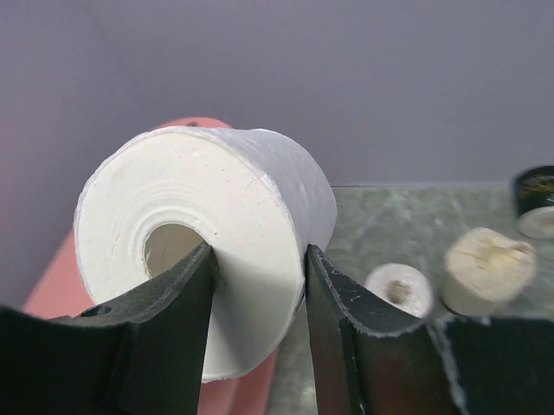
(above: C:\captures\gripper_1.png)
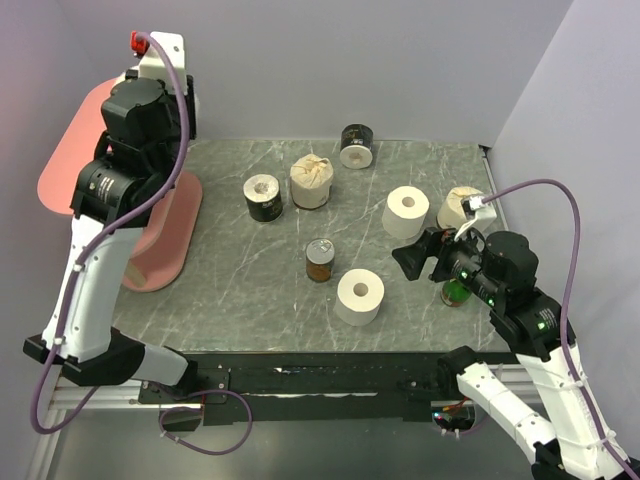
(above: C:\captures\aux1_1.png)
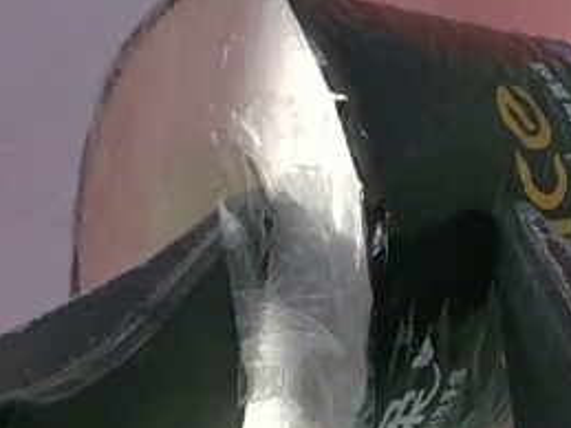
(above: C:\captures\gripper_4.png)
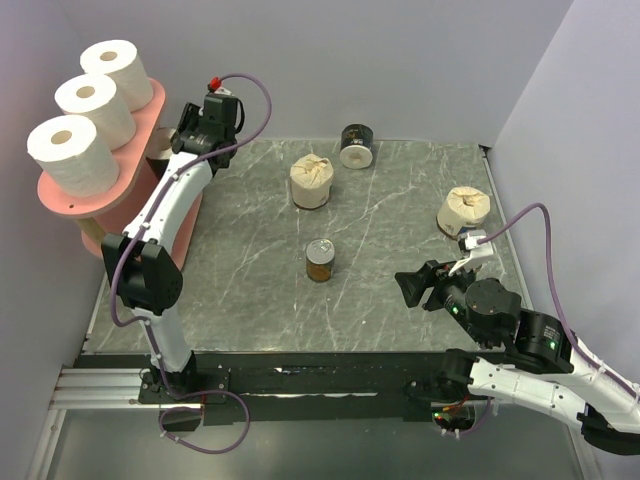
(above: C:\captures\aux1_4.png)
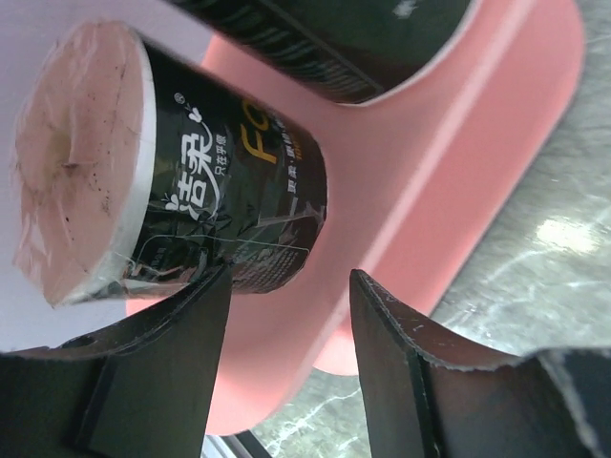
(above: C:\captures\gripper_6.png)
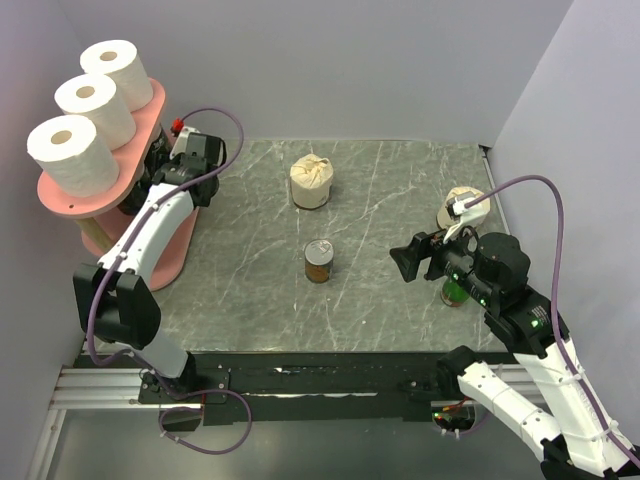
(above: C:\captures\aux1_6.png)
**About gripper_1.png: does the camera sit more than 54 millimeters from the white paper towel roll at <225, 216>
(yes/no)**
yes

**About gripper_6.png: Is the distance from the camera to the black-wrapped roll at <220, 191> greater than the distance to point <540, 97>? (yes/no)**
no

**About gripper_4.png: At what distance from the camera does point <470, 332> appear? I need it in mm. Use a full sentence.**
The image puts point <470, 332> at a depth of 130 millimeters.

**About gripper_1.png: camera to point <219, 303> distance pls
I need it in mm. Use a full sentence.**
From where the picture was taken, point <219, 303> is about 141 millimeters away.

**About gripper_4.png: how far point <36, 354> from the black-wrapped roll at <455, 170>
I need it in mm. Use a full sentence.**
Measured point to point, point <36, 354> and the black-wrapped roll at <455, 170> are 66 millimeters apart.

